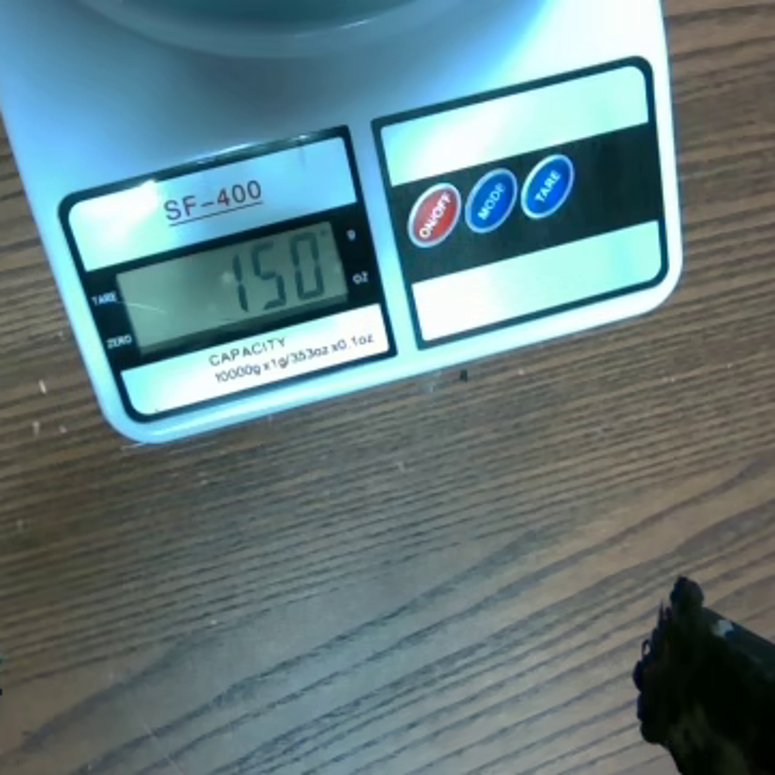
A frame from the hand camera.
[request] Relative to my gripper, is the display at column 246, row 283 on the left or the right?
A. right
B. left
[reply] B
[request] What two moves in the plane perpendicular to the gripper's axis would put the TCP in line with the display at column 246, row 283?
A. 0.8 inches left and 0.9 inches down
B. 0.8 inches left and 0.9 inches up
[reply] B
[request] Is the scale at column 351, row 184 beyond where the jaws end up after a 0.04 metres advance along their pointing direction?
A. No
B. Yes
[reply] B
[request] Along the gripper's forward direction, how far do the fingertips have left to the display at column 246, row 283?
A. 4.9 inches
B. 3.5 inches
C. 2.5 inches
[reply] B
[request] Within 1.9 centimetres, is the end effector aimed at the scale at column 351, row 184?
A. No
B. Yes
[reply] A
